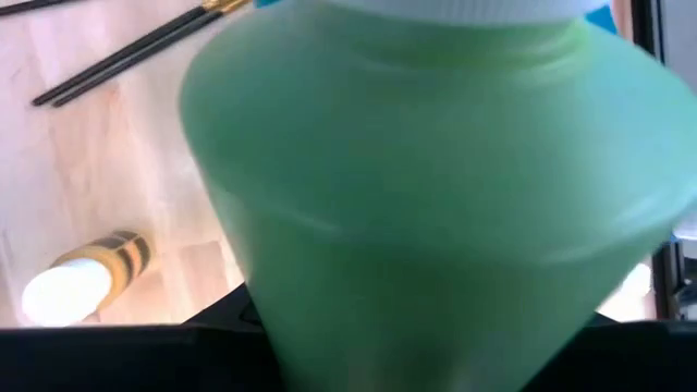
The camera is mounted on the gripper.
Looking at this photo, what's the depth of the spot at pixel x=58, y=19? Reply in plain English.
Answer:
From the viewpoint of this photo, the spot at pixel x=58, y=19 is 23.2 cm away.
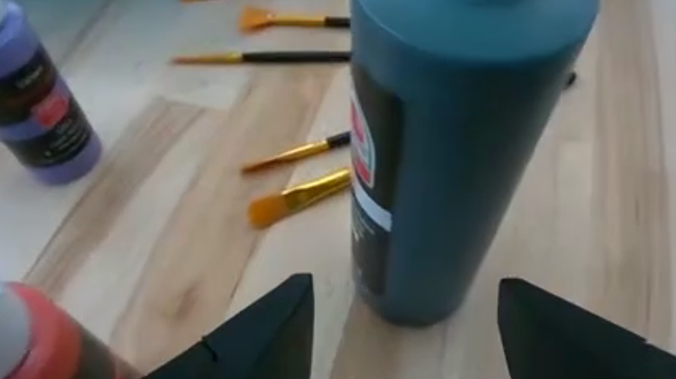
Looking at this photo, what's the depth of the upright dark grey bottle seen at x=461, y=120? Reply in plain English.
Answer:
From the viewpoint of this photo, the upright dark grey bottle seen at x=461, y=120 is 10.4 cm away.
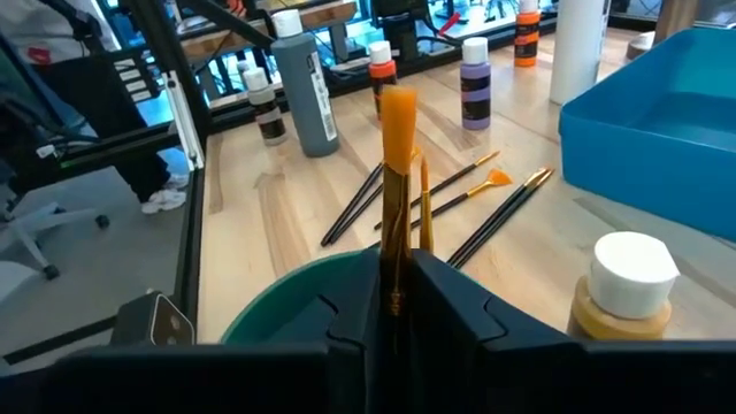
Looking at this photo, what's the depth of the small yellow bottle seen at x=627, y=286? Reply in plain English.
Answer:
From the viewpoint of this photo, the small yellow bottle seen at x=627, y=286 is 13.3 cm away.
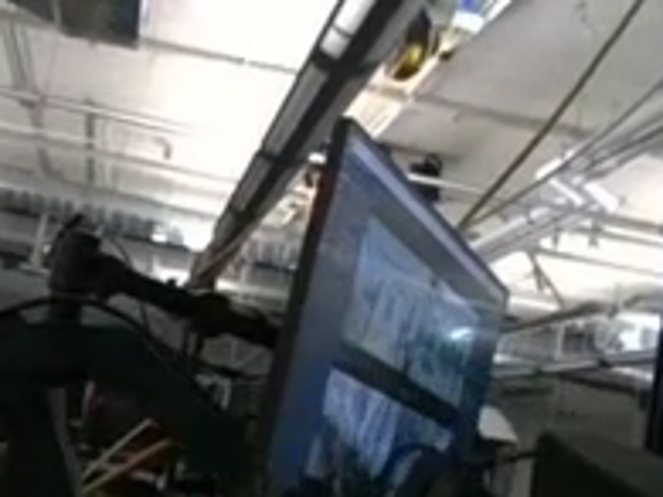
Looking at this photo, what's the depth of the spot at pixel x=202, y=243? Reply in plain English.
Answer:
From the viewpoint of this photo, the spot at pixel x=202, y=243 is 474.4 cm away.
